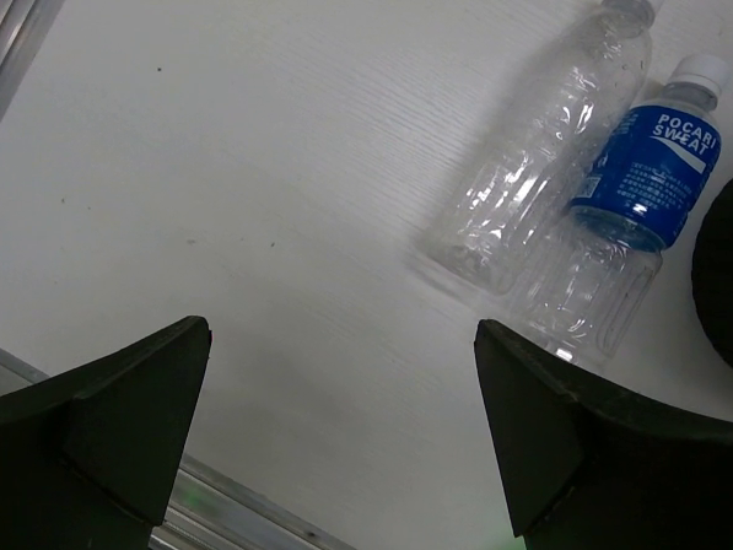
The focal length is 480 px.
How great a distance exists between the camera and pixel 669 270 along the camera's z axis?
337 millimetres

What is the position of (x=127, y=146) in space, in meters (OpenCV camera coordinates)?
(-0.164, -0.088, 0.325)

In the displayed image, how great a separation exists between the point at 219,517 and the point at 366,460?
115 millimetres

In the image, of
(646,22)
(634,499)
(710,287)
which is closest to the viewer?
(634,499)

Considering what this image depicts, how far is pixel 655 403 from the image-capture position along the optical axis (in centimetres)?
8.3

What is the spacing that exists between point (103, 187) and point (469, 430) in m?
0.305

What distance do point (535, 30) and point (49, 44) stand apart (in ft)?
1.087

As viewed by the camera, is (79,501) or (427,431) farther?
(427,431)

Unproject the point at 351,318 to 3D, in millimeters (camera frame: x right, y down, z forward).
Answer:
(-10, 30, 334)

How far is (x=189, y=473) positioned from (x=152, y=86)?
0.889 ft

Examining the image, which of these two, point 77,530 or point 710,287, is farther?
point 710,287

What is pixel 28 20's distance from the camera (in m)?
0.325

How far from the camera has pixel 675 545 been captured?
6.1cm

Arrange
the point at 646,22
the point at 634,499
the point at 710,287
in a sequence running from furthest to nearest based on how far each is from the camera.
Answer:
the point at 710,287
the point at 646,22
the point at 634,499

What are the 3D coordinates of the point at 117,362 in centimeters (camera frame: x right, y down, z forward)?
(-5.4, 1.9, 10.3)

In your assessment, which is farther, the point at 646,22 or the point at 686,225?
the point at 686,225

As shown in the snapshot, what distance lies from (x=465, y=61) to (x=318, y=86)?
0.101 meters

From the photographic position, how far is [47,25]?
324 mm

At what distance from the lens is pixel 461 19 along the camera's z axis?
0.325 metres

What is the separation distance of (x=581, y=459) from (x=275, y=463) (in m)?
0.295

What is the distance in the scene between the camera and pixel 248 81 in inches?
12.79

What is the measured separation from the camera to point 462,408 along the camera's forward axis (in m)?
0.338

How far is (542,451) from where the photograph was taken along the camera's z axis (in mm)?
96
